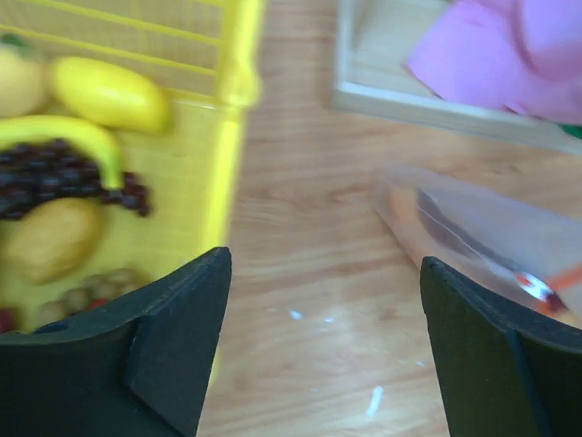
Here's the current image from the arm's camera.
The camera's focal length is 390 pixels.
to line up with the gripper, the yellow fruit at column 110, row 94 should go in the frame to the right.
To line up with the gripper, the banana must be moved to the right in this image.
